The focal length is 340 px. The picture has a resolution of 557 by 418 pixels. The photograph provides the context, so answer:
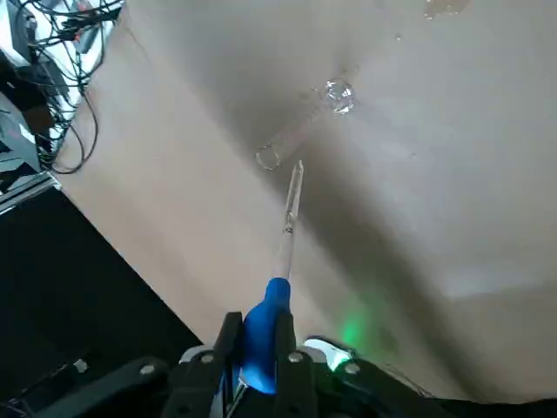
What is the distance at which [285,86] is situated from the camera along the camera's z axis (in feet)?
1.962

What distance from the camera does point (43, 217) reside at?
121.7 centimetres

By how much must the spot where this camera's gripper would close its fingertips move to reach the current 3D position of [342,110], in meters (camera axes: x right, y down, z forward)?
(0.115, -0.225, 0.416)

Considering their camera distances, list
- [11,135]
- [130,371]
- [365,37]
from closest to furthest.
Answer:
[130,371]
[365,37]
[11,135]

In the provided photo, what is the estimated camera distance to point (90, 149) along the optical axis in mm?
1011

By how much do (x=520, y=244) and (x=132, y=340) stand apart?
1.302m

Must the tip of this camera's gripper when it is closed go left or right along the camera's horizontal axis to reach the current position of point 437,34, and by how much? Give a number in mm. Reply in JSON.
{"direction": "right", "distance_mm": 221}

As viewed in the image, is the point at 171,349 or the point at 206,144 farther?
the point at 171,349

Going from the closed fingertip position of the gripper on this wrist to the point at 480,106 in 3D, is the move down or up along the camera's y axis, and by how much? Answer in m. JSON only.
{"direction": "up", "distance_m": 0.201}

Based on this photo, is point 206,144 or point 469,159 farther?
point 206,144

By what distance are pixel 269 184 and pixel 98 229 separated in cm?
88.7

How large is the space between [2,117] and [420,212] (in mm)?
1232

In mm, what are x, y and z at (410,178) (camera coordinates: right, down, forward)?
(226, -56, 582)

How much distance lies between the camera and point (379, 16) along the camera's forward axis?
469 millimetres

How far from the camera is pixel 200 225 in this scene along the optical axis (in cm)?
95.9

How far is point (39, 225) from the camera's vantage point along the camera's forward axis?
1203 mm

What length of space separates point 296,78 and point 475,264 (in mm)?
465

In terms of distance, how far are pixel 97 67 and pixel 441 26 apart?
75.2 centimetres

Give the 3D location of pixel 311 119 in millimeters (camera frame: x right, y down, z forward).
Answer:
(57, -163, 607)

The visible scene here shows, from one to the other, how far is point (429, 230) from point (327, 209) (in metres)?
0.200

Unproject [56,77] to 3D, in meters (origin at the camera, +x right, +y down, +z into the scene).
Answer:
(-0.586, -0.348, 0.876)

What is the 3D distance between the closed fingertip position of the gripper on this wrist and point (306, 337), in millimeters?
925

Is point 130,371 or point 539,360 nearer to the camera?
point 130,371

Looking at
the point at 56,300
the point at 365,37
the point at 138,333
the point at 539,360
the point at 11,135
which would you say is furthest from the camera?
the point at 138,333

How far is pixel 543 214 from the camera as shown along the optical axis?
513 millimetres

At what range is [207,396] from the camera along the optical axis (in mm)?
91

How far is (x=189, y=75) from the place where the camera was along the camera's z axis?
0.685 m
